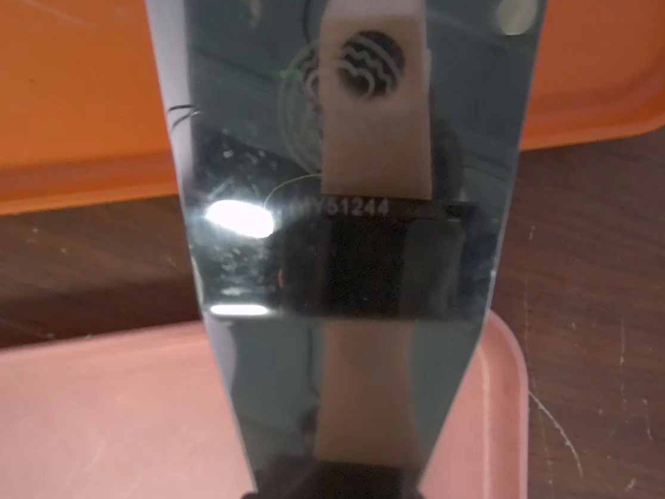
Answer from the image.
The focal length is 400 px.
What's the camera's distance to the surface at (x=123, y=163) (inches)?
Roughly 4.7 in from the viewpoint.

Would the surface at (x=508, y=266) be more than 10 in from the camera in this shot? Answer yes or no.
No

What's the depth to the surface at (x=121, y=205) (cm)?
About 12.2 cm.

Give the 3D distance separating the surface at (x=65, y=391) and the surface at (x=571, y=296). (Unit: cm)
About 18.3 cm apart.

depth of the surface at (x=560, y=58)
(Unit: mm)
That's 133 mm.

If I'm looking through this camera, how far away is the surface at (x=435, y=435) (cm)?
I'd say 8.1 cm.

